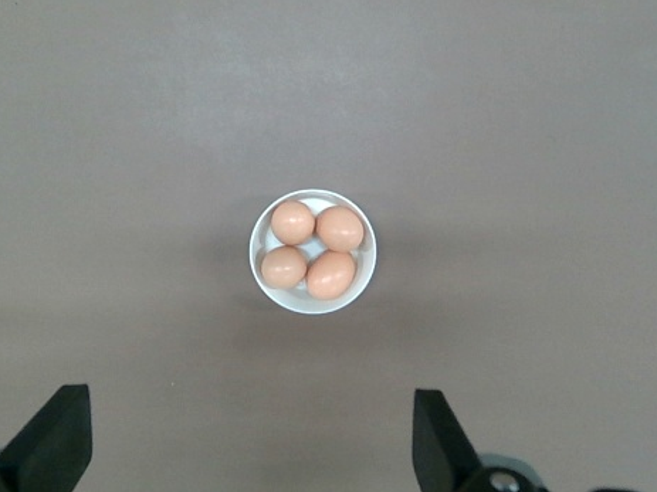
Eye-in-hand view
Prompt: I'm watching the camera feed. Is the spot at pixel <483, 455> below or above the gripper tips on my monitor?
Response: Below

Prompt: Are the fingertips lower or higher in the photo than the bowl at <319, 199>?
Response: Lower

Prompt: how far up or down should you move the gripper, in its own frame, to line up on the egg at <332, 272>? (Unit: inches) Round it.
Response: 2 in down

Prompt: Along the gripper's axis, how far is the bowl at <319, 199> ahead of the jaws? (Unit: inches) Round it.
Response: Roughly 15 in

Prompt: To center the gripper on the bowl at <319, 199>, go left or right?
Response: Right

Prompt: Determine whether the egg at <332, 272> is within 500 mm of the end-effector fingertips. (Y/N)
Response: Y

